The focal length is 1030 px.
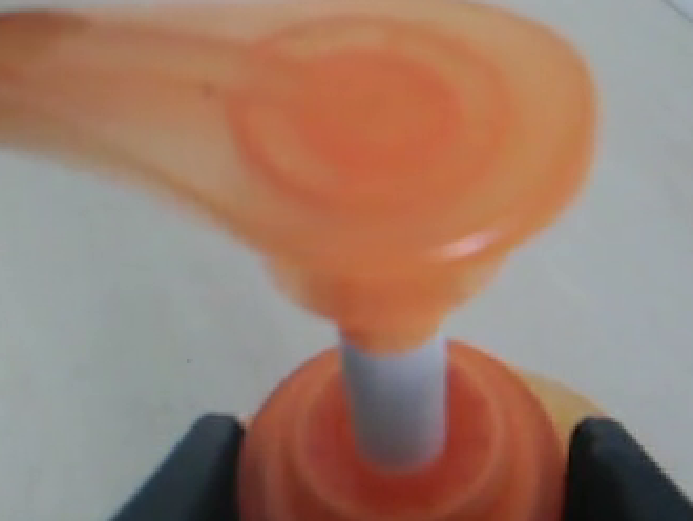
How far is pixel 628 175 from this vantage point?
488mm

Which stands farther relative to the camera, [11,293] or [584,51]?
[584,51]

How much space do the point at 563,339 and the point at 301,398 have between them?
1.077 feet

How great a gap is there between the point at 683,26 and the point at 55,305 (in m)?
0.367

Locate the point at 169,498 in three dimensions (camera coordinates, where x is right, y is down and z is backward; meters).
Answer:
(-0.016, 0.022, -0.097)

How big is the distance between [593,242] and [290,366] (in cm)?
14.7

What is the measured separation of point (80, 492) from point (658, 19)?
396mm

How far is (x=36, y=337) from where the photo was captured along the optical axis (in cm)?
44.3

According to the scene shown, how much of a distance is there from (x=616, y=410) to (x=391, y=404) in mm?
319

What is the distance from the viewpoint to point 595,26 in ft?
1.884

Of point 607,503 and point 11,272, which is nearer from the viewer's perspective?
point 607,503

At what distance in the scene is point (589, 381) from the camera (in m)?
0.409

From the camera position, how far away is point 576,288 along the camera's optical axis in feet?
1.452

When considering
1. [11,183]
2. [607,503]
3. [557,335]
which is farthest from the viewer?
[11,183]

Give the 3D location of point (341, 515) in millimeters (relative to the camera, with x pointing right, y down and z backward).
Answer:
(0, 25, -103)

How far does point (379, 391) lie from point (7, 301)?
1.275 feet

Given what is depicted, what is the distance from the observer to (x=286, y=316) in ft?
1.451

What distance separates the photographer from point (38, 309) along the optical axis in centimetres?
45.3

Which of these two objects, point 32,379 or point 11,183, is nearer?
point 32,379

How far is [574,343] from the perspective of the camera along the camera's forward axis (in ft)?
1.386

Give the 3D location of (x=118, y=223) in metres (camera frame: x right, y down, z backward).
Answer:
(-0.105, -0.017, -0.487)

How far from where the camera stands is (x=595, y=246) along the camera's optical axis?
0.458 meters

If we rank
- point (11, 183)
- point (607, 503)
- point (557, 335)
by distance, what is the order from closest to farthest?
point (607, 503), point (557, 335), point (11, 183)
